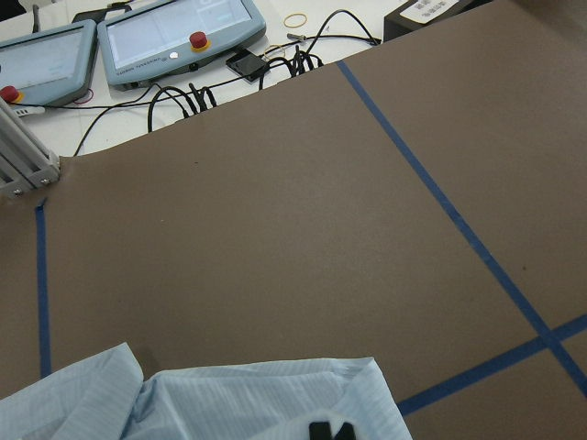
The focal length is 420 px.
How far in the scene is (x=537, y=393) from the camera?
1.014 feet

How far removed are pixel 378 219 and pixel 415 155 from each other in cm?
9.0

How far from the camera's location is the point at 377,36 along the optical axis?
0.734m

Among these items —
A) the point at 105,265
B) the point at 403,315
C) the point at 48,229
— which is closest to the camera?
the point at 403,315

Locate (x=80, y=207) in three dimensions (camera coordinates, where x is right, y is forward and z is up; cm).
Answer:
(-24.2, 47.9, 1.2)

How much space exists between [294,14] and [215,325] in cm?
65.2

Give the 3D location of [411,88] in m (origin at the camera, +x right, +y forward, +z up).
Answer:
(0.139, 0.505, 0.155)

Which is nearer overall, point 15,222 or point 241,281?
point 241,281

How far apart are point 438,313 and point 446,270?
40 mm

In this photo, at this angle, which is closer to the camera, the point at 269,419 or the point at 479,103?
the point at 269,419

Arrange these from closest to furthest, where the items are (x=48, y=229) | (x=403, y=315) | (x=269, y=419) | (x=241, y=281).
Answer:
1. (x=269, y=419)
2. (x=403, y=315)
3. (x=241, y=281)
4. (x=48, y=229)

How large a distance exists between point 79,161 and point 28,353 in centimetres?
23.1

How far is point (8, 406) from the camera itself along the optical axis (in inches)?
14.30

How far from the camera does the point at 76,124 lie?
72.9 centimetres

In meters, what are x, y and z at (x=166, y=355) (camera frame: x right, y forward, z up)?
(-0.112, 0.370, -0.119)

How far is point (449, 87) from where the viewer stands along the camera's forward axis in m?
0.496

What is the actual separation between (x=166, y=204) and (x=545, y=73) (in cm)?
45.5

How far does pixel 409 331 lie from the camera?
348mm

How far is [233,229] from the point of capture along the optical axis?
0.432 meters

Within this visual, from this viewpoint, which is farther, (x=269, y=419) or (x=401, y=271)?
(x=401, y=271)

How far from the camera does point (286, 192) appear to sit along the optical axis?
44.7cm

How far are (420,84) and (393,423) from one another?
37.8 centimetres

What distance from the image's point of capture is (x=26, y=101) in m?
0.733
